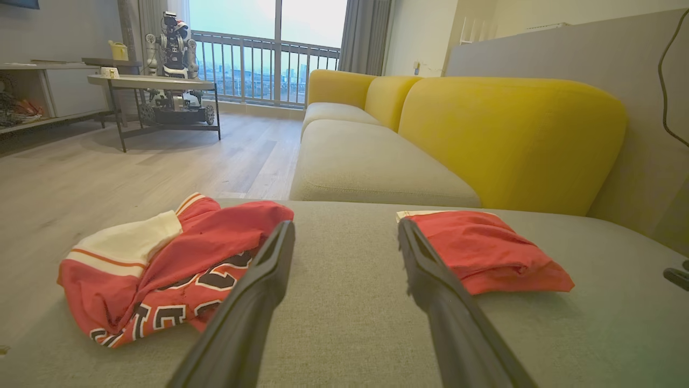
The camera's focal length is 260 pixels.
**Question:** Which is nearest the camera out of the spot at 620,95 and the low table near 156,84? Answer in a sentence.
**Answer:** The spot at 620,95 sits closer.

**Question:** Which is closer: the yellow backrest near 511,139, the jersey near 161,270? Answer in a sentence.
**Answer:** The jersey is nearer.

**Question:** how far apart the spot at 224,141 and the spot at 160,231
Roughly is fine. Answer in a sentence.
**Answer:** I'd say 2209 mm.

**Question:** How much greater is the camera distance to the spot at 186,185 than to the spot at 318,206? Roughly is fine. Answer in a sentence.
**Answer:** The gap is 912 mm.

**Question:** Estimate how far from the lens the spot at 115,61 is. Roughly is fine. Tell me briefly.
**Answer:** Maybe 2280 mm.

